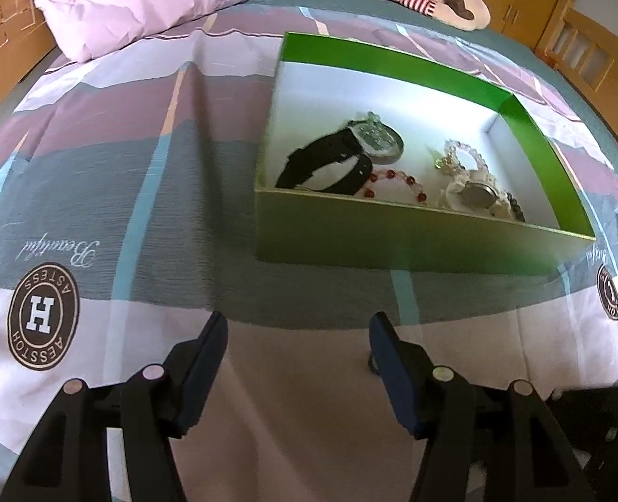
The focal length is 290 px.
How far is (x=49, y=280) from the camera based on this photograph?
149 mm

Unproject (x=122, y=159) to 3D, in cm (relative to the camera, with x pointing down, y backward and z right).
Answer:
(-8.0, -20.8, -16.4)

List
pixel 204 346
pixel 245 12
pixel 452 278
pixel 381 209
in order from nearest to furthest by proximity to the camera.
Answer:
pixel 204 346, pixel 381 209, pixel 452 278, pixel 245 12

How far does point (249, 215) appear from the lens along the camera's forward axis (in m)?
0.20

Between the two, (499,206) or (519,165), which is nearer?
(499,206)

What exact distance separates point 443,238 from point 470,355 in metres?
0.09

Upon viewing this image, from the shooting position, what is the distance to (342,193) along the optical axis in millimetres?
199

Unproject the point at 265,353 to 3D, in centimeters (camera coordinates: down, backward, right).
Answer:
(5.9, -15.8, -2.5)

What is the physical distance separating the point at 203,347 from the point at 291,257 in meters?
0.10

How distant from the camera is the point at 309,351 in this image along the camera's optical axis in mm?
163

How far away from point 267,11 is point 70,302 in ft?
1.93

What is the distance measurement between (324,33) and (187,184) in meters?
0.39

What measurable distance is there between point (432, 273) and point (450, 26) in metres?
0.92

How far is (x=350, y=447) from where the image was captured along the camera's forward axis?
13.7cm

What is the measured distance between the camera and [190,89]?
0.795 ft

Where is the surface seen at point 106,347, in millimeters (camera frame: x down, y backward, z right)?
(60, -140, -123)

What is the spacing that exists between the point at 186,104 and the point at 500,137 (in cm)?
35.6

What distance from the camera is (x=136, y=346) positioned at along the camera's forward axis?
144 mm

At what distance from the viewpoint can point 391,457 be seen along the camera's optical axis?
13.6 centimetres

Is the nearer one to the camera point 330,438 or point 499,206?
point 330,438

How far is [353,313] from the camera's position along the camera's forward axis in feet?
0.58

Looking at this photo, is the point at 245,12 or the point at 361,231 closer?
the point at 361,231

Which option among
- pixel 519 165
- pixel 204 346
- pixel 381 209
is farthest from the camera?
pixel 519 165
